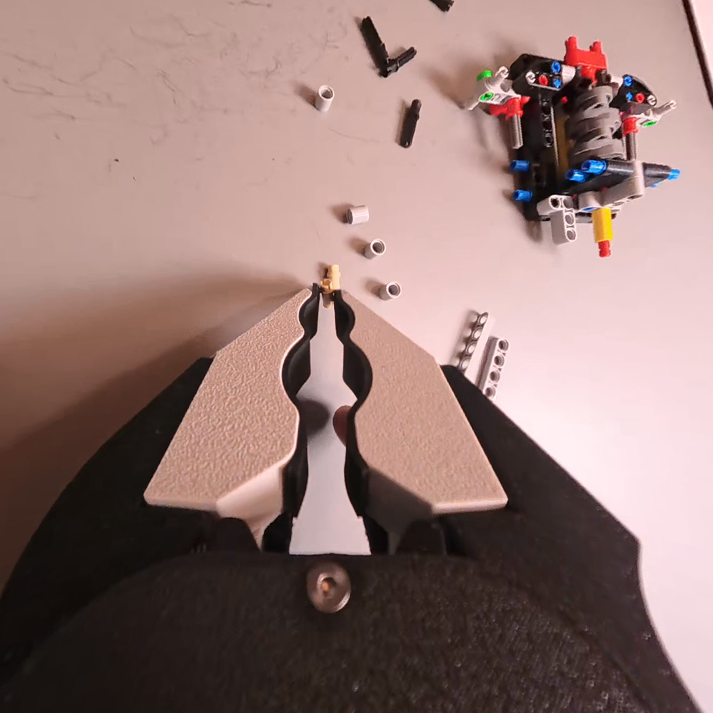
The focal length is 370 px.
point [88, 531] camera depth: 5.9 cm.
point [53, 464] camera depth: 12.4 cm.
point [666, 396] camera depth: 22.9 cm.
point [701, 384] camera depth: 23.9 cm.
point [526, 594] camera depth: 5.4 cm.
